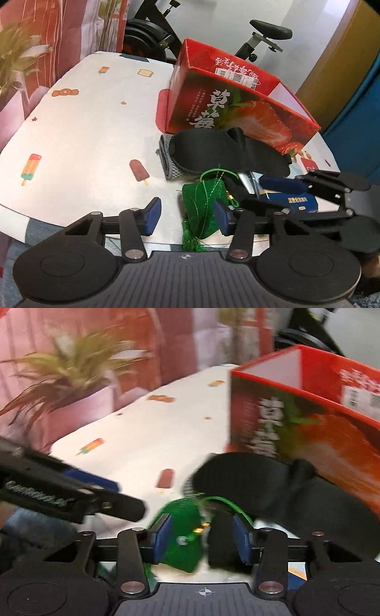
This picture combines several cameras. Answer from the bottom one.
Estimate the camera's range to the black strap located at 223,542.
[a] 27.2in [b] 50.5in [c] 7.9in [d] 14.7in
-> c
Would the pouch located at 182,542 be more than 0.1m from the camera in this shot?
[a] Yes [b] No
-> a
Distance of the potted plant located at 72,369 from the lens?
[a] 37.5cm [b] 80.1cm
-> a
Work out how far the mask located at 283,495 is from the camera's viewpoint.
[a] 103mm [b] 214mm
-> b
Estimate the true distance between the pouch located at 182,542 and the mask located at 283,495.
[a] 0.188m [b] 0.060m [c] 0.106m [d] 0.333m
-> c
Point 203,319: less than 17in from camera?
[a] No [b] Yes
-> a
